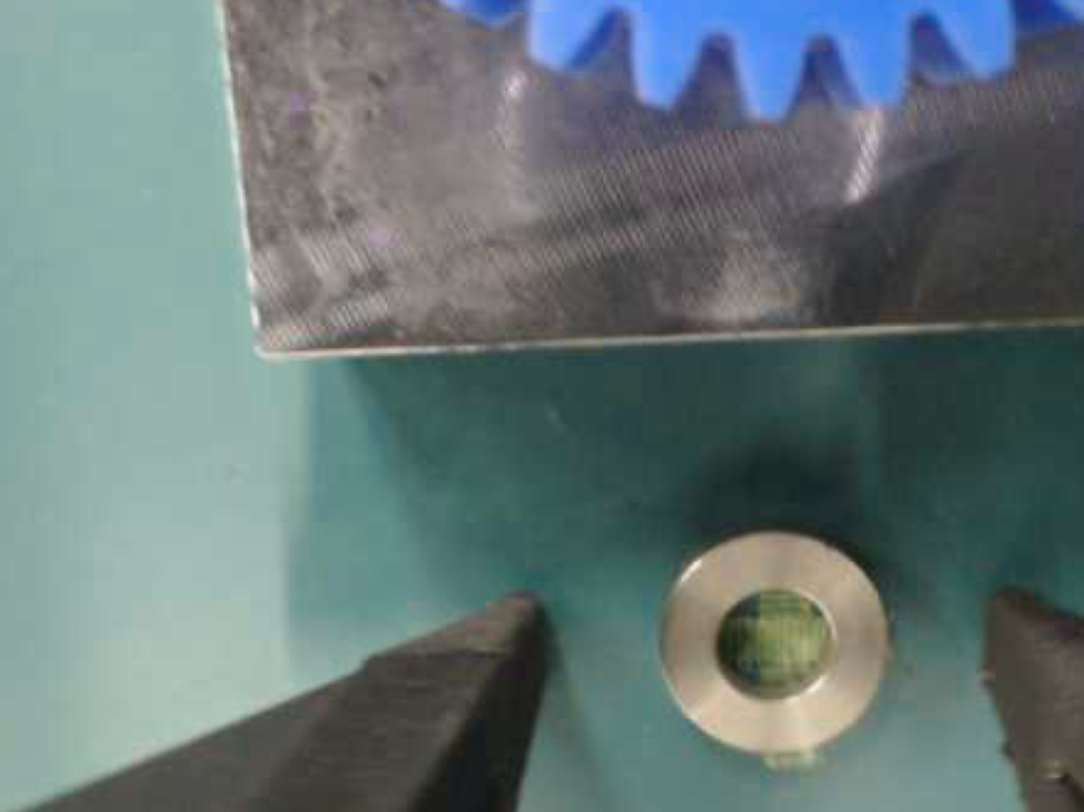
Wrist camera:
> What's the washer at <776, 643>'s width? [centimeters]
Approximately 2.4 cm.
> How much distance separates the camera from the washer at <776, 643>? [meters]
Roughly 0.168 m.
